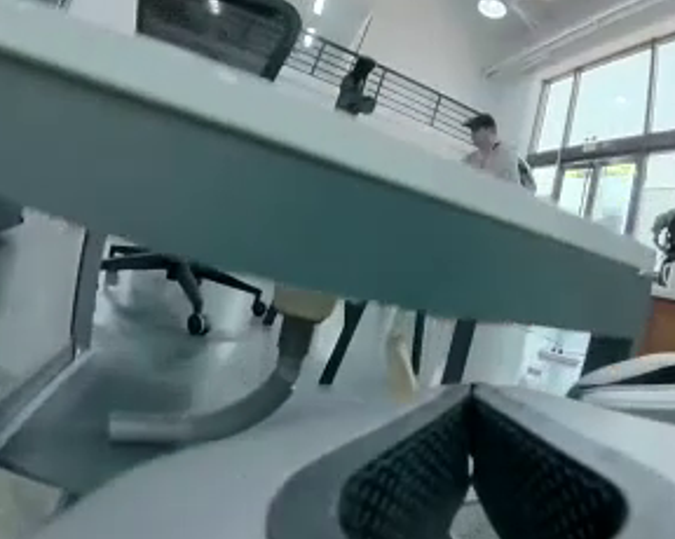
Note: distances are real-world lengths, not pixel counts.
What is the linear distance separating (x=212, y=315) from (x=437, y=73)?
5.998 m

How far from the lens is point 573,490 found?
0.189 feet

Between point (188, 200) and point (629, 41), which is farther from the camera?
point (629, 41)

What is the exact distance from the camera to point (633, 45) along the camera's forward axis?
3220 millimetres

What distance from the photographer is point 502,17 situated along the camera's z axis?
188.47 inches

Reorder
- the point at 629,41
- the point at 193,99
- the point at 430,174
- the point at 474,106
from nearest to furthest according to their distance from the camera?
the point at 193,99 < the point at 430,174 < the point at 629,41 < the point at 474,106

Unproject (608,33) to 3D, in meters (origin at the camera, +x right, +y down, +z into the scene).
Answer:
(3.751, -3.511, 3.405)

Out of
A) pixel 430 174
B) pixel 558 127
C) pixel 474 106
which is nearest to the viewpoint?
pixel 430 174

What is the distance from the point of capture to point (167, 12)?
32.45 inches

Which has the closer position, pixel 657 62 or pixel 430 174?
pixel 430 174

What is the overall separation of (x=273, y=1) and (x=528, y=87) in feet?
20.160

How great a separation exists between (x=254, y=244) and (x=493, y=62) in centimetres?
718.6

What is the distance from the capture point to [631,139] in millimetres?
3308

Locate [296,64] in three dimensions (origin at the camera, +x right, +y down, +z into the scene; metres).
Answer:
(-0.817, -3.152, 5.207)

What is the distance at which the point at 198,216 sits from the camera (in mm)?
219

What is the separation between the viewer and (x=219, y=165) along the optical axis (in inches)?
8.37

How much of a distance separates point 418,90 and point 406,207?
6.186m

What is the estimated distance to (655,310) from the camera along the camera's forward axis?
2.521ft

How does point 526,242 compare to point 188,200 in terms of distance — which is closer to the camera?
point 188,200

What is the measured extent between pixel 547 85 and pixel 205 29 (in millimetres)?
6371

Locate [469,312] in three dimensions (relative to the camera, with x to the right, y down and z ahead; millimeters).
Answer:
(99, 36, 261)

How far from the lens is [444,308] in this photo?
0.255 metres

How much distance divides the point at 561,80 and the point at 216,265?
6.716m
